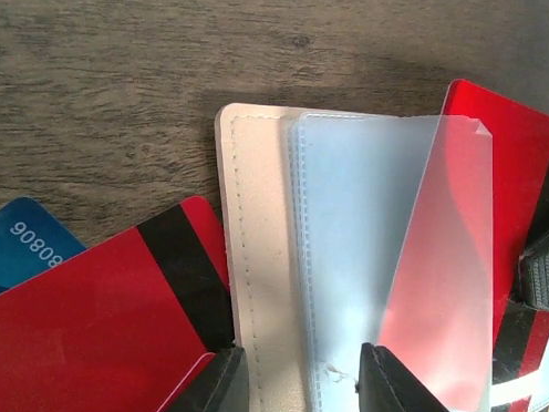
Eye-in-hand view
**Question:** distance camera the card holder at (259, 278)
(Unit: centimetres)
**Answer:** 10.2 cm

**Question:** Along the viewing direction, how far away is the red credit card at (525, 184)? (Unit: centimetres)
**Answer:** 11.6 cm

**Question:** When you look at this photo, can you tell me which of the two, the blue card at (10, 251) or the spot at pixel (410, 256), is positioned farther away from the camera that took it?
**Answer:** The spot at pixel (410, 256)

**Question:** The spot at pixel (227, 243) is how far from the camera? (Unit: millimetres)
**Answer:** 101 mm

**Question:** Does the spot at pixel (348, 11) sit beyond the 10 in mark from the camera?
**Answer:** Nope

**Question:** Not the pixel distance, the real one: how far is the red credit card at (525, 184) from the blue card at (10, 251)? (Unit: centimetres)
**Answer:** 12.5 cm

